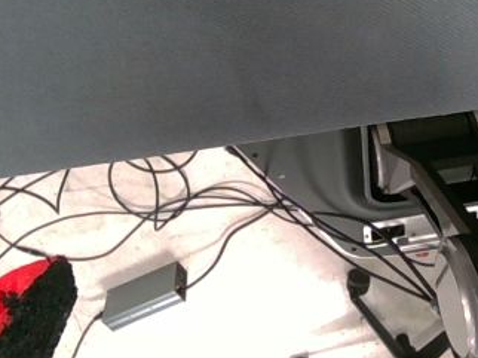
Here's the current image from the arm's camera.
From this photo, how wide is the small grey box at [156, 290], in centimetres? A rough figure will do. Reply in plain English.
Measured across, the small grey box at [156, 290] comes to 10cm.

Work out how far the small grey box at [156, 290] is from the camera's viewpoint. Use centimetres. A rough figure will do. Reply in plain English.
The estimated depth of the small grey box at [156, 290] from the camera is 138cm.

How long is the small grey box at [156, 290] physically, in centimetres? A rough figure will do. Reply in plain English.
Tip to tip, the small grey box at [156, 290] measures about 22cm.

